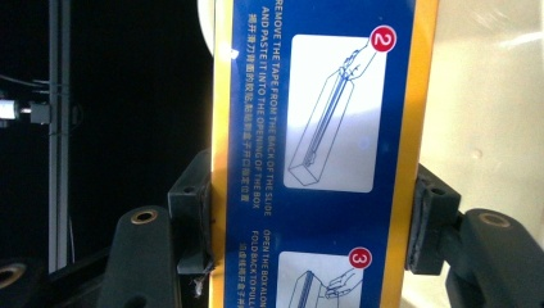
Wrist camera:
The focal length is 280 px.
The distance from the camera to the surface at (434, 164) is 242mm.
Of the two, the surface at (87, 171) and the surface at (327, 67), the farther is the surface at (87, 171).
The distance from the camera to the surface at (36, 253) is 795mm.
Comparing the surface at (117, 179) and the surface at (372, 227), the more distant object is the surface at (117, 179).
